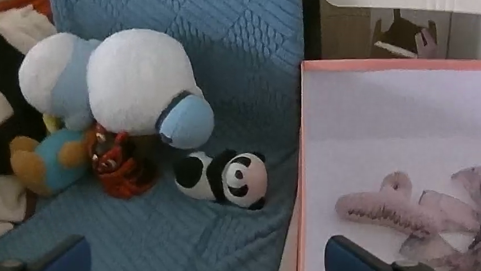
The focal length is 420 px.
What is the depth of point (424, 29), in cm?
99.4
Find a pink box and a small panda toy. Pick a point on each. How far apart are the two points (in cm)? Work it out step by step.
Pink box: pixel (428, 119), depth ≈ 48.5 cm
Small panda toy: pixel (231, 177), depth ≈ 43.8 cm
Difference in the image plane ≈ 27.1 cm
Depth difference = 48.5 - 43.8 = 4.7 cm
Straight-line distance = √(difference in the image plane² + depth difference²) = √(27.1² + 4.7²) = 27.5 cm
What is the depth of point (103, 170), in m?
0.49
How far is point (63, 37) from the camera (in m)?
0.49
